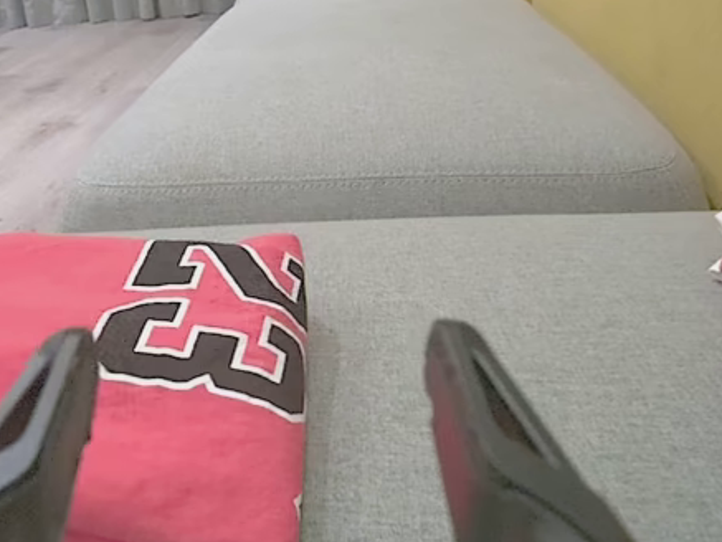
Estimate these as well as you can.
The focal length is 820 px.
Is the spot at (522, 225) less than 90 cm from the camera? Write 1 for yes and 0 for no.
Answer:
1
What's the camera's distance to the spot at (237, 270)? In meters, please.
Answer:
0.30 m.
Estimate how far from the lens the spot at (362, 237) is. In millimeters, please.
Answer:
448 mm.
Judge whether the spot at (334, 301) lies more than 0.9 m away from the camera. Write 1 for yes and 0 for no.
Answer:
0
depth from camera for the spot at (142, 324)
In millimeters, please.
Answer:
270 mm.
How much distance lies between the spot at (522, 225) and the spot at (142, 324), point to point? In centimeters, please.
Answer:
26 cm.
